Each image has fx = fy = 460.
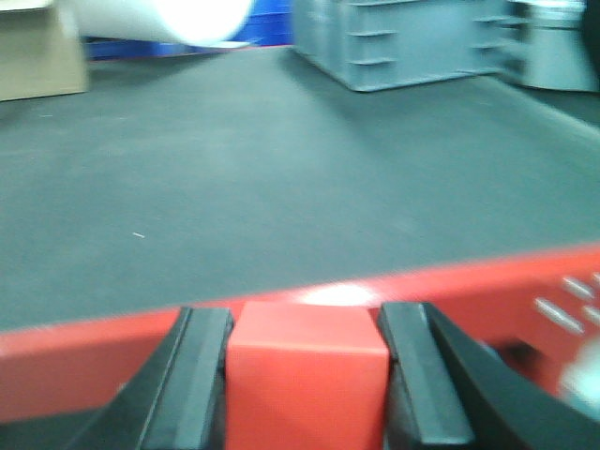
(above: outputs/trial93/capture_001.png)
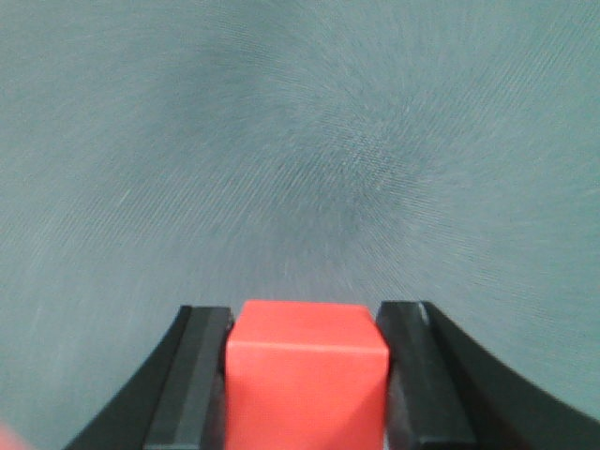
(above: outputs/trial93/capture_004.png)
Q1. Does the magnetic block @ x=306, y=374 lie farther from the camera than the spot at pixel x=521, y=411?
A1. Yes

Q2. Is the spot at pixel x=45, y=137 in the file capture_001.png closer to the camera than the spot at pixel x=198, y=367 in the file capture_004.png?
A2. No

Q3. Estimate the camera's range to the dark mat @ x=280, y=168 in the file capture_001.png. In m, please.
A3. 0.819 meters

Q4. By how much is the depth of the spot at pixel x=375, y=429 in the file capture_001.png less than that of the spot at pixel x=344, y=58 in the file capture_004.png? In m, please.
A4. 0.142 meters

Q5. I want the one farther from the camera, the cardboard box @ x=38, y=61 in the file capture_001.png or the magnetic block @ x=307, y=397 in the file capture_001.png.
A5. The cardboard box

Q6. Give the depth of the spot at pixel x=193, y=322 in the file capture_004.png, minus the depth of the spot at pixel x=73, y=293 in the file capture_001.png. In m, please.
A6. -0.443 meters

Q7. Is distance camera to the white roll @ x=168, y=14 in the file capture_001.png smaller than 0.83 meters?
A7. No

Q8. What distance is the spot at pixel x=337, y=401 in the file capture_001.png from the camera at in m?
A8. 0.095 meters

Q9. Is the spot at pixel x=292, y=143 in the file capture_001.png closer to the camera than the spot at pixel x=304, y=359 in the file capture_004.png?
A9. No

